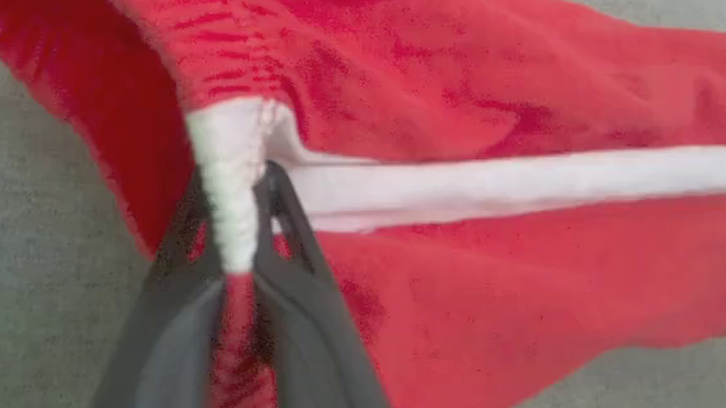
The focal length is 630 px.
1. Find the distance between the surface at (716, 393) and the surface at (290, 309). I need it in cm. Just the number.
25.6
2. How far does the surface at (669, 403) lie from the point of view of this shot? I need it in cm. Just the number.
26.6
3. depth of the surface at (78, 360)
I need it in cm. Just the number.
13.7
4. What is the depth value of the surface at (98, 353)? I need it in cm. Just the number.
14.0
5. Distance from the surface at (98, 353) to the surface at (673, 379)? I need it in cm. Just the number.
21.9
